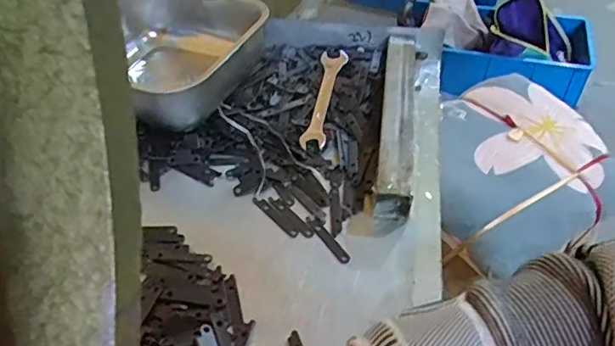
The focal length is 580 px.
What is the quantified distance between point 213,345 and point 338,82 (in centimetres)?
31.0

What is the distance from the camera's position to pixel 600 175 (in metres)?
0.888

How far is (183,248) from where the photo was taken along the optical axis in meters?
0.456

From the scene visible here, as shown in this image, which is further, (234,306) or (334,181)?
(334,181)

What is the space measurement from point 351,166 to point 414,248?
4.06 inches

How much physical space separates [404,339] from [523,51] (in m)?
1.641

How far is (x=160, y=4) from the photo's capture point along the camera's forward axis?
64.4 cm

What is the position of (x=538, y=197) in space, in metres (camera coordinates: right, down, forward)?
(0.341, 0.036, 0.852)

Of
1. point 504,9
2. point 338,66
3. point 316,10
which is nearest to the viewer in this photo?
point 338,66

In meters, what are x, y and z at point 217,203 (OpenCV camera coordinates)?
(-0.078, 0.027, 0.494)

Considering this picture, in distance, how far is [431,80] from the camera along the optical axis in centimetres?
63.0

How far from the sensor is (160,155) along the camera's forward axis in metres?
0.532

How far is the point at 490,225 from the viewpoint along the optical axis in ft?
2.716

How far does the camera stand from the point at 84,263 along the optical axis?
118 mm

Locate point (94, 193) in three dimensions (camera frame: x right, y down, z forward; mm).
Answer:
(-42, 4, 113)

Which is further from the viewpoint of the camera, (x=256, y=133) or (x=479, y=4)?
(x=479, y=4)

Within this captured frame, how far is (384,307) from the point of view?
0.417 metres

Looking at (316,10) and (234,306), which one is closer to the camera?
(234,306)

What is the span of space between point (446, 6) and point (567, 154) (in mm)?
1146

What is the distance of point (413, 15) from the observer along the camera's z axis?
199.5cm

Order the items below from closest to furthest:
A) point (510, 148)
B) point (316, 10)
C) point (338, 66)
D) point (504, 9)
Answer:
point (338, 66)
point (510, 148)
point (504, 9)
point (316, 10)

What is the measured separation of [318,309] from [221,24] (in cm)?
35.3

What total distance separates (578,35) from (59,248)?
2.092 m
